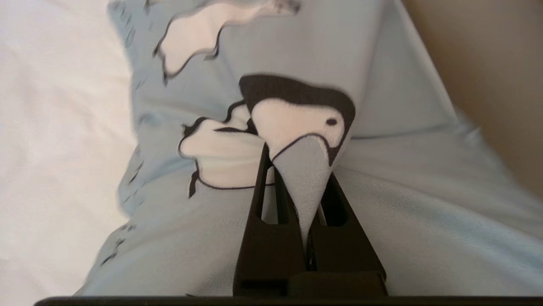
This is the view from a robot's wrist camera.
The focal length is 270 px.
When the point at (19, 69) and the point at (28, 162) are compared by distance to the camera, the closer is the point at (28, 162).
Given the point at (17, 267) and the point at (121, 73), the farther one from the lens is the point at (121, 73).
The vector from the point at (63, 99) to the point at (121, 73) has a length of 0.105 meters.
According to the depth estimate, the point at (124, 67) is 0.478 meters from the camera.
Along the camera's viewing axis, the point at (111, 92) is 0.458 meters out.
